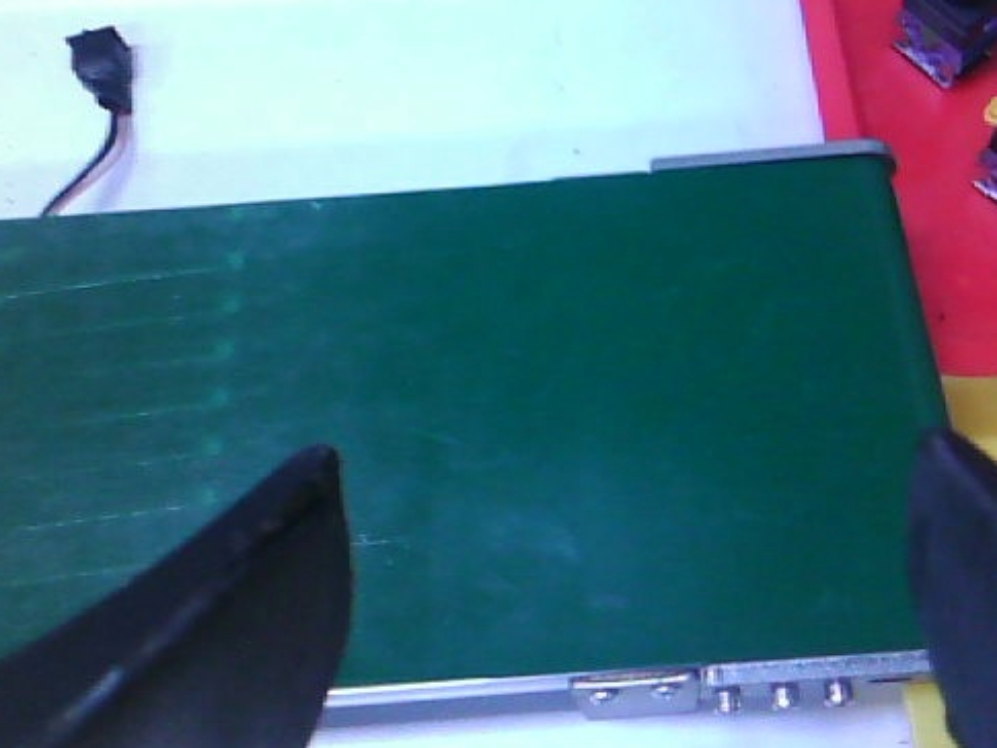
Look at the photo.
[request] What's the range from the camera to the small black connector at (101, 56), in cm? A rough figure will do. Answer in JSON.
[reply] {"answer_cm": 43}
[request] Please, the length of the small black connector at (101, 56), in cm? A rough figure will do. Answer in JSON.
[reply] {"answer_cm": 4}
